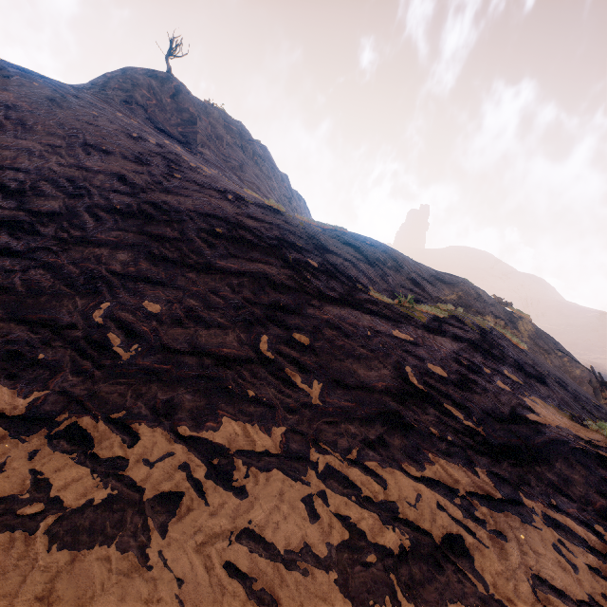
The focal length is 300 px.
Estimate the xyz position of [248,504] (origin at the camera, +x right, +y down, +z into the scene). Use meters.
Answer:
(-0.56, 2.06, 3.12)

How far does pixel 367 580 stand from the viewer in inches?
106

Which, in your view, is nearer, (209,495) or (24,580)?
(24,580)

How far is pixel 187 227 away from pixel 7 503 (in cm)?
753

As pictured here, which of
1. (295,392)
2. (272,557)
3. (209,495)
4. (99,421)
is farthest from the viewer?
(295,392)

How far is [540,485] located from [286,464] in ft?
12.9

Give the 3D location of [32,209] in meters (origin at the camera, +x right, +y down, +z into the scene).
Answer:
(-7.09, -2.47, 7.95)

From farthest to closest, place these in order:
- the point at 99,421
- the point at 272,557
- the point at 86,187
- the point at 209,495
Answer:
the point at 86,187
the point at 99,421
the point at 209,495
the point at 272,557

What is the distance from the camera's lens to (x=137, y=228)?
27.1 feet

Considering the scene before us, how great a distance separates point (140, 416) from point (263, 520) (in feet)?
6.44

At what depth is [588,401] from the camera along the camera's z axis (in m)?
10.4

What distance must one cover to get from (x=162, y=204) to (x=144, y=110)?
18320mm

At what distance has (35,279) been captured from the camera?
587 cm

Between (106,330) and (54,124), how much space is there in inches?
487

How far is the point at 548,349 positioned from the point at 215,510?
1819 centimetres

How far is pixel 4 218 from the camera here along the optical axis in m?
7.39

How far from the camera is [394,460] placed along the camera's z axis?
415 cm

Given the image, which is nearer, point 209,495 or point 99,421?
point 209,495

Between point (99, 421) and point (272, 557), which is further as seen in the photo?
point (99, 421)

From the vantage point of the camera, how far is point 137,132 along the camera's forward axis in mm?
15500

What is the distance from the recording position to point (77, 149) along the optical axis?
11211mm

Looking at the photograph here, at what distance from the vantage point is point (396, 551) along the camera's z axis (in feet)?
9.85

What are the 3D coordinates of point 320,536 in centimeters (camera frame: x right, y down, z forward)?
(16, 227, 296)
